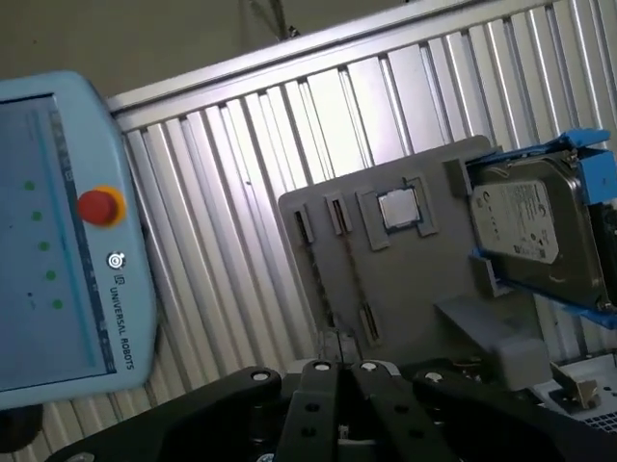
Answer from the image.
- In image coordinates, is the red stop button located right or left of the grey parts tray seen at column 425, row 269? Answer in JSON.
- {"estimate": "left"}
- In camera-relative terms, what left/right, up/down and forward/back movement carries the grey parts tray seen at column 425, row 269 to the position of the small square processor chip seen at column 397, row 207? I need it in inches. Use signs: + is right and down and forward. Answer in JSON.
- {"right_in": -1.2, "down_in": -2.3, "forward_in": -0.6}
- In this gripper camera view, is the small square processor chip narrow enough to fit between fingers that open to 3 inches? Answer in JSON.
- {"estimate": true}
